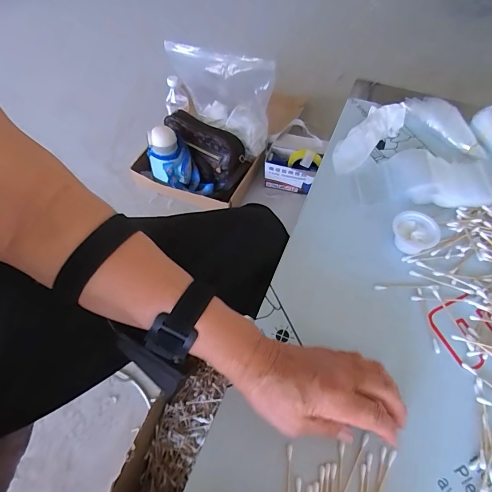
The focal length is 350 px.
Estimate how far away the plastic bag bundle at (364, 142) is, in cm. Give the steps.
Endpoints: (402, 102), (337, 173)
Real size ≈ 14.1 cm
Apparent size = √((402 - 337)² + (173 - 102)²) = 96 px
Distance = focal length · real size / apparent size = 350 · 14.1 / 96 = 51.4 cm
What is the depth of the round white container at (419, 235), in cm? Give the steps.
Endpoints: (393, 232), (441, 232)
Real size ≈ 5.8 cm
Apparent size = 441 - 393 = 48 px
Distance = focal length · real size / apparent size = 350 · 5.8 / 48 = 42.3 cm
